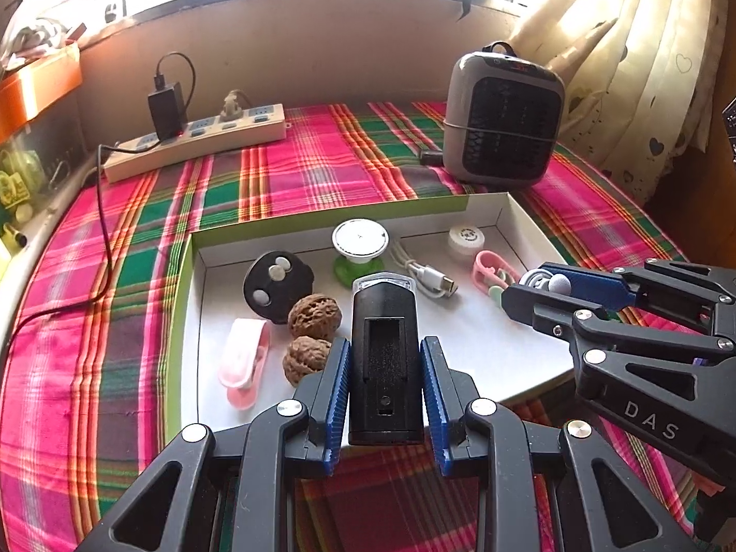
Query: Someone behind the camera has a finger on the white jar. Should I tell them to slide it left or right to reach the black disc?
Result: left
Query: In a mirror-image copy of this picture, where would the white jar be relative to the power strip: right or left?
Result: left
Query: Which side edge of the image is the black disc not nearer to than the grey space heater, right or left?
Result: right
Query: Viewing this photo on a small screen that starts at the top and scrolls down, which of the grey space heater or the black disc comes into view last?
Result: the black disc
